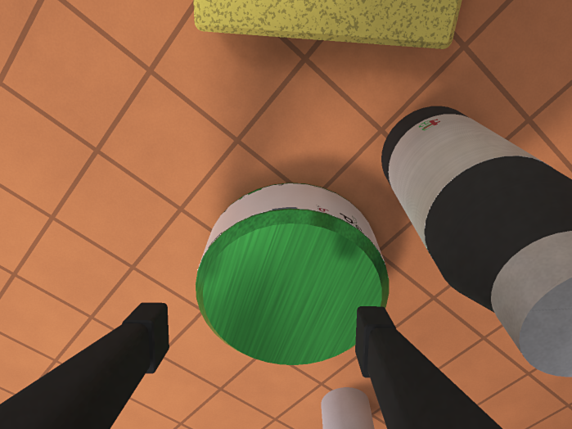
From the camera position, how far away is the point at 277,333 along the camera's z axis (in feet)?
0.589

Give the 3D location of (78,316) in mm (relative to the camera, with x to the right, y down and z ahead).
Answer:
(-116, 57, 221)

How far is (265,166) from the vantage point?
0.590ft

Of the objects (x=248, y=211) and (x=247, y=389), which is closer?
(x=248, y=211)

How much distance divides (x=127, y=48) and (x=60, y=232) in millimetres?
97

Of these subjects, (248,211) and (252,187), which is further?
(252,187)

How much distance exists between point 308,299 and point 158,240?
82 millimetres

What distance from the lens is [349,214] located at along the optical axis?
0.168m

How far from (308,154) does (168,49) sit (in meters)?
0.071

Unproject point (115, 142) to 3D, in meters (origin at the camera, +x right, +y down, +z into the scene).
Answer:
(-0.075, -0.032, 0.175)

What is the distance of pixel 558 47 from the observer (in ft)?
0.512

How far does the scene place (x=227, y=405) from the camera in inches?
10.04

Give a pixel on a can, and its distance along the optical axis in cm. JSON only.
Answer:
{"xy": [290, 274], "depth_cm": 16.4}

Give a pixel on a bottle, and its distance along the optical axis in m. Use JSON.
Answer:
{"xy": [496, 228], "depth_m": 0.095}

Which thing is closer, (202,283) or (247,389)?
(202,283)

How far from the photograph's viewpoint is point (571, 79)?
0.530ft

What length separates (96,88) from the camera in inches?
6.48

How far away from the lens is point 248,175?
18.2cm

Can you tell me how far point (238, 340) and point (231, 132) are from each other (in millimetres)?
94
